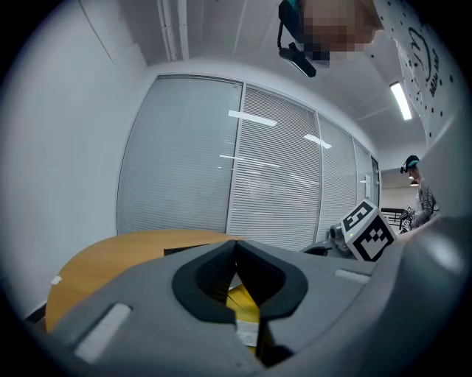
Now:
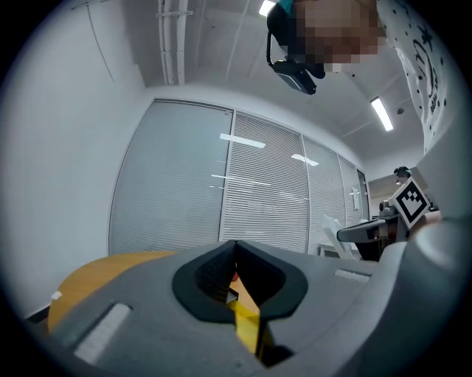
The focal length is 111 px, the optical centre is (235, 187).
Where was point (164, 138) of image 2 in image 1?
[170, 116]
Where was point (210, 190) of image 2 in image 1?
[218, 171]
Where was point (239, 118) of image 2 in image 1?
[249, 92]
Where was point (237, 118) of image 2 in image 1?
[247, 92]
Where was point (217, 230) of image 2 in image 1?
[226, 211]
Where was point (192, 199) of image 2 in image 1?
[200, 178]
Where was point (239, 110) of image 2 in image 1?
[249, 82]
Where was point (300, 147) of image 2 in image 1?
[315, 126]
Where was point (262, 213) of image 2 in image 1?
[273, 194]
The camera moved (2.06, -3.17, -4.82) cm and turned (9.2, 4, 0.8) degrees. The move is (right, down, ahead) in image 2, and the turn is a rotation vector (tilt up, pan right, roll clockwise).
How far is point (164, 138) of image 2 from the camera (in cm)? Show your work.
In image 1: (170, 116)
Lens distortion: too large to triangulate
Estimated depth ≈ 101.8 cm
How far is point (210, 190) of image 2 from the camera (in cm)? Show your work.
In image 1: (218, 171)
Lens distortion: small
With the camera's turn undone = (218, 171) rotated by (-9.2, -4, -0.8) degrees = (210, 189)
Shift in y = 189 − 190 = -1 px, too small to triangulate
Estimated depth ≈ 102.5 cm
